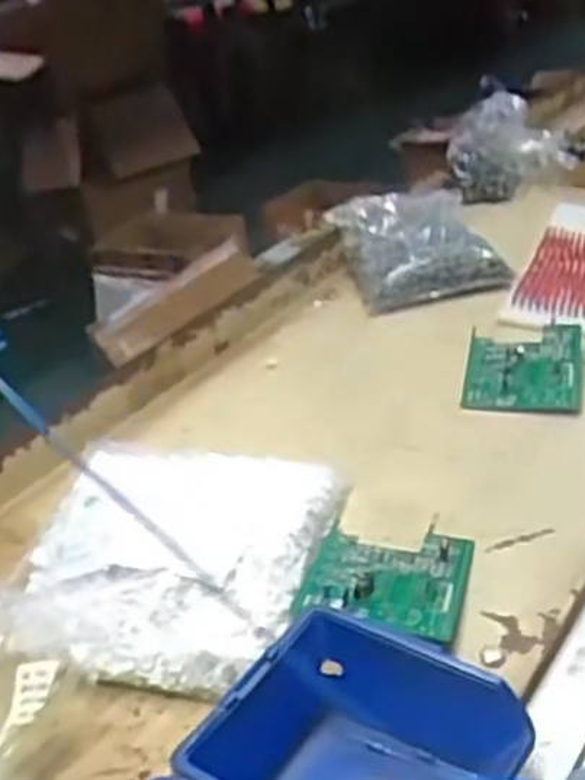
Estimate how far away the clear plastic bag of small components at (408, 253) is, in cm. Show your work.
Endpoints: (356, 289), (502, 257)
Physical size ≈ 15.6 cm
Size in the image = sqrt((502 - 356)^2 + (289 - 257)^2) = 149 px
Focal length ≈ 990 px
Distance from the camera = focal length * physical size / size in the image = 990 * 15.6 / 149 = 103.7 cm
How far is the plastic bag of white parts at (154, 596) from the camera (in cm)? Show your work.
Endpoints: (28, 557), (311, 557)
Physical size ≈ 18.3 cm
Size in the image = 311 - 28 = 283 px
Distance from the camera = focal length * physical size / size in the image = 990 * 18.3 / 283 = 64.0 cm
